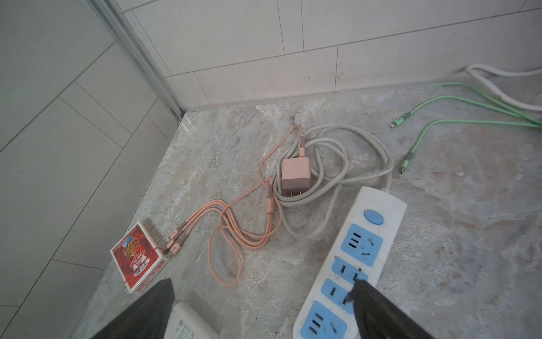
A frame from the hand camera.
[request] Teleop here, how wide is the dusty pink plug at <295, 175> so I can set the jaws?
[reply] 0.043 meters
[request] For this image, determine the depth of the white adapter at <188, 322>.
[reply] 0.214 meters
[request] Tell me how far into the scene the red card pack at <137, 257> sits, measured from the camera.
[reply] 0.282 meters
